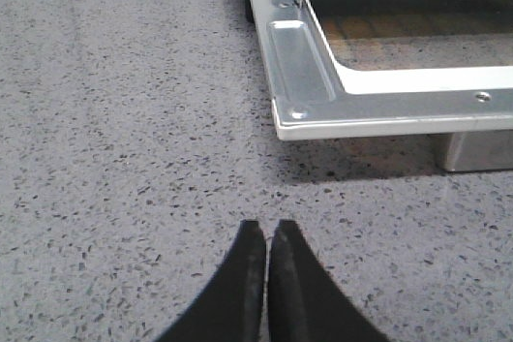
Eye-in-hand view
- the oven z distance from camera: 12.5 inches
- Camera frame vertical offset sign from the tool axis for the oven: Up
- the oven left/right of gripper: Right
